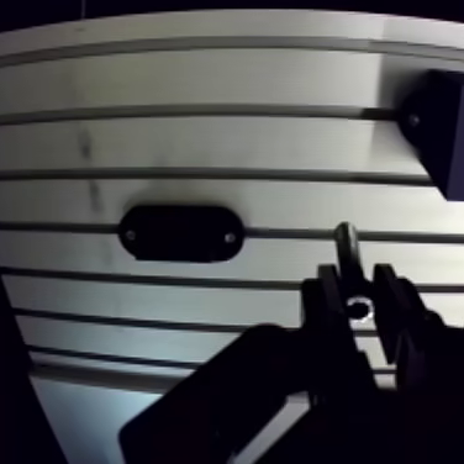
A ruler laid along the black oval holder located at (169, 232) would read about 10.4 cm.
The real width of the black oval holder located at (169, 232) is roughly 4.4 cm.
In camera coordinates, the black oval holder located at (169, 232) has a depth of 36.8 cm.
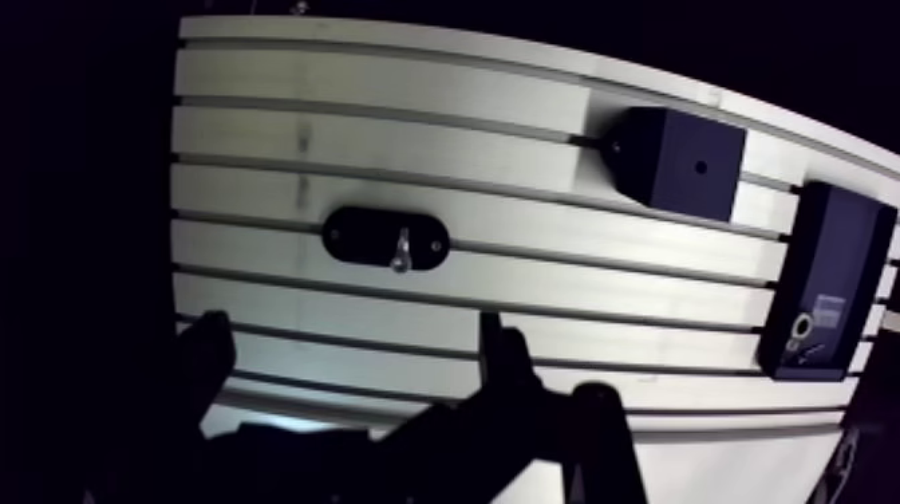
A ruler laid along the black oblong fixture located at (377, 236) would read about 10.4 cm.
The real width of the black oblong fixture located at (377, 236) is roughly 4.5 cm.
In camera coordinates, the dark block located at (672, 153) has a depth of 33.5 cm.
